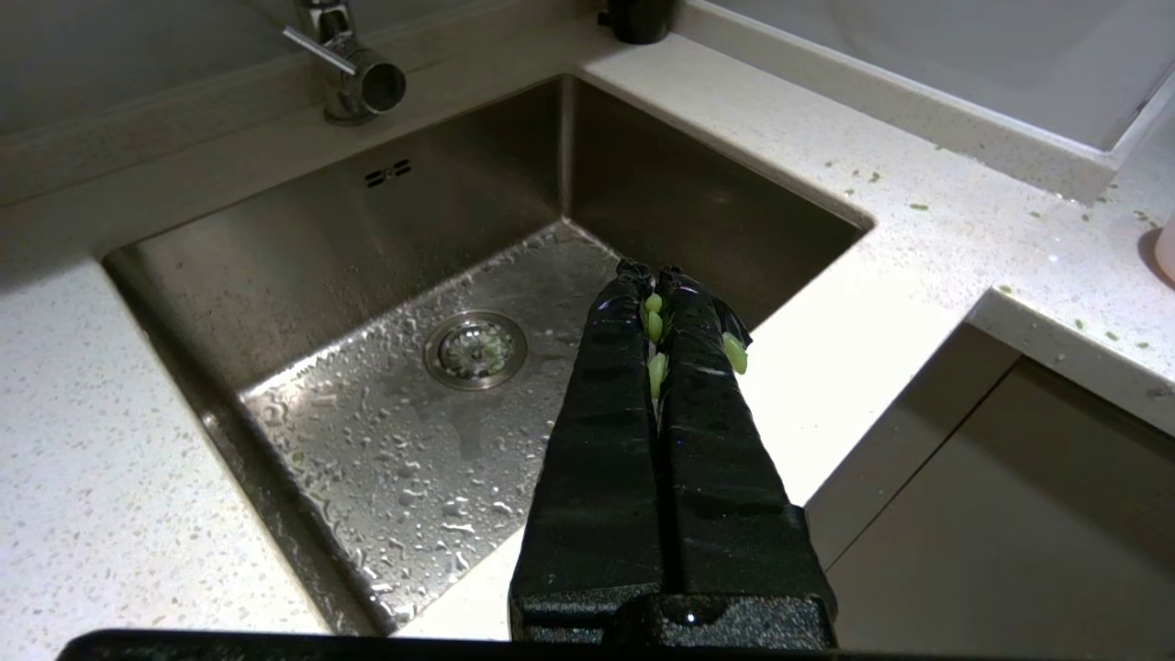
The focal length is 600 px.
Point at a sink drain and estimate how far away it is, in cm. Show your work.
Location: (475, 350)
Opposite edges: (425, 350), (526, 350)
Size in pixels = 526 − 425 = 101 px
True size ≈ 11.2 cm
Depth = focal length × true size / size in pixels = 600 × 11.2 / 101 = 66.5 cm
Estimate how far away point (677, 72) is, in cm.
67.5
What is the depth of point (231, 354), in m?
0.575
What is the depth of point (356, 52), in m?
0.505
